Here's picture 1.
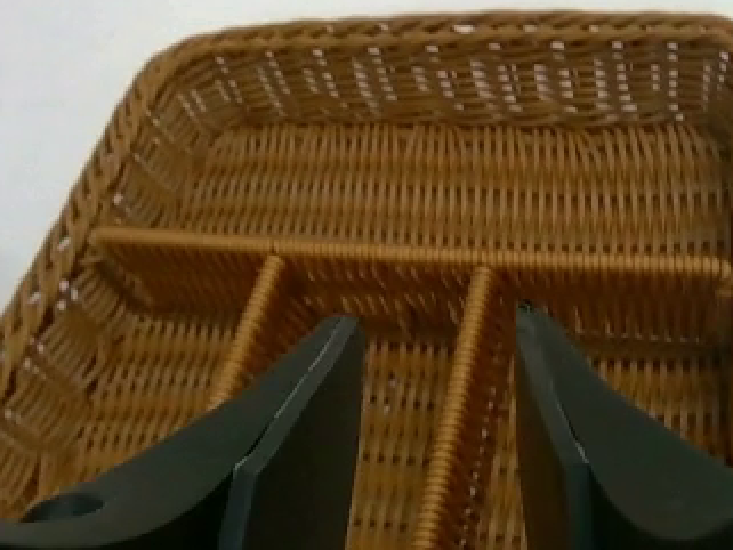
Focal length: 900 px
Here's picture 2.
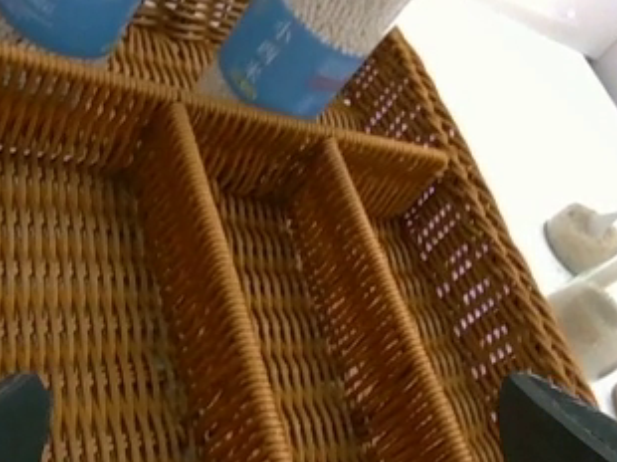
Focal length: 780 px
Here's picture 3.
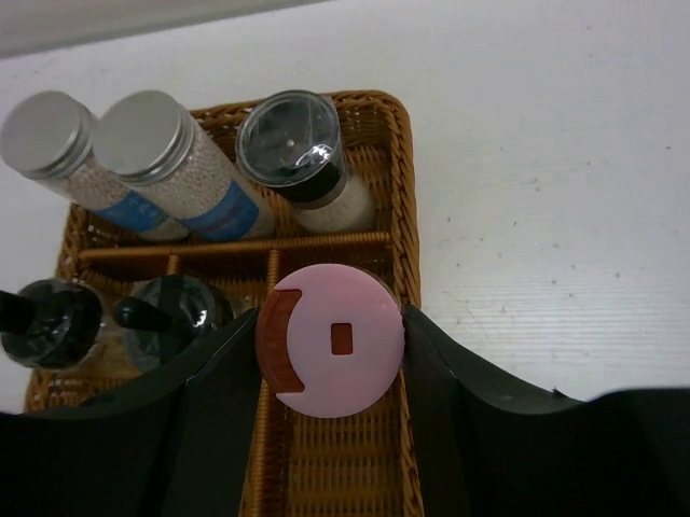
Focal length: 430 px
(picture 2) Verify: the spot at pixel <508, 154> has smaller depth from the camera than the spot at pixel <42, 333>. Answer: Nope
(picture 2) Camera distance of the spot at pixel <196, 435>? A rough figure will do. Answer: ~29 centimetres
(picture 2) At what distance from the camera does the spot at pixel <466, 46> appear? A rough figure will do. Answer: ~72 centimetres
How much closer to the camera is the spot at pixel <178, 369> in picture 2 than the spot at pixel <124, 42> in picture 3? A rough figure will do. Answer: 20 centimetres
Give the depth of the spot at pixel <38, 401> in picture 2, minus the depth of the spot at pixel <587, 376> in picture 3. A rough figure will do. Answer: -15 centimetres
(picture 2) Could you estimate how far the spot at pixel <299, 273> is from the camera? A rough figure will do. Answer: ~39 centimetres
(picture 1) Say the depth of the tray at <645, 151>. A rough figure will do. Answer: ~39 centimetres
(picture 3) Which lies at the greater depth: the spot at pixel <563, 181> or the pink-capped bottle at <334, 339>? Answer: The spot at pixel <563, 181>
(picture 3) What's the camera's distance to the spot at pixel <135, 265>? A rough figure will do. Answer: ~35 centimetres
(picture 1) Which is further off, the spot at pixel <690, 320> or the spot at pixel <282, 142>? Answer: The spot at pixel <282, 142>
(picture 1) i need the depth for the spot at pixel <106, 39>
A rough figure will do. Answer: ~57 centimetres
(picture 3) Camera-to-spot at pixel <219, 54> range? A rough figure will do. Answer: ~47 centimetres
